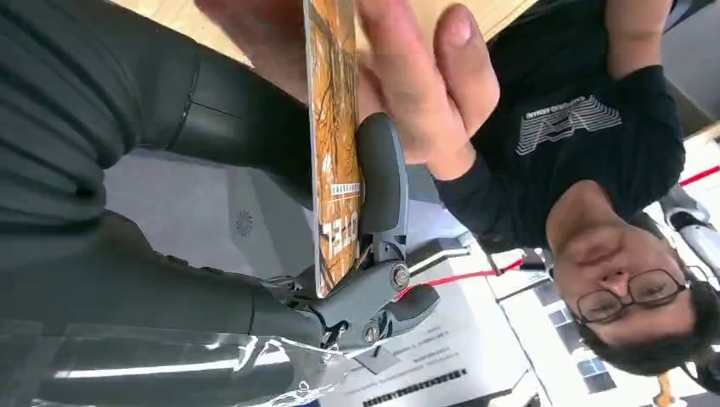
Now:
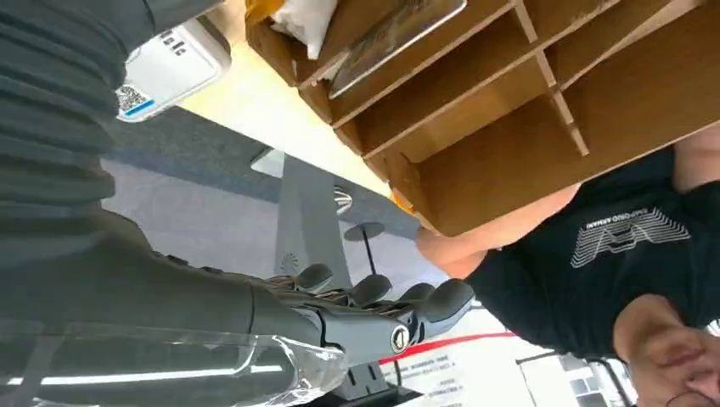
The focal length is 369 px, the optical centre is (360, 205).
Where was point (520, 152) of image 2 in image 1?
out of view
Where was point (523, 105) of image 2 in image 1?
out of view
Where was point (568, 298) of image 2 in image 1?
[514, 194]
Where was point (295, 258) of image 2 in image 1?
[250, 214]
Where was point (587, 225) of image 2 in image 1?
[528, 116]
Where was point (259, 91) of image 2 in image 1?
out of view
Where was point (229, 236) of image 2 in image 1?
[186, 213]
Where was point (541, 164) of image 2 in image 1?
out of view
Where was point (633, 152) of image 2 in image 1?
out of view
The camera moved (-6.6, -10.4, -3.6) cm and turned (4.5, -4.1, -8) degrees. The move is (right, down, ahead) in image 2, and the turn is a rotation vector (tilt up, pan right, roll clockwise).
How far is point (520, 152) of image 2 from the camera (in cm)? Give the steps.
Same point in image 1: out of view, so can't triangulate
Depth by eye: about 22.6 cm
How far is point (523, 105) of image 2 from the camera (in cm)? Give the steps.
Same point in image 1: out of view, so can't triangulate
Depth by eye: about 23.2 cm
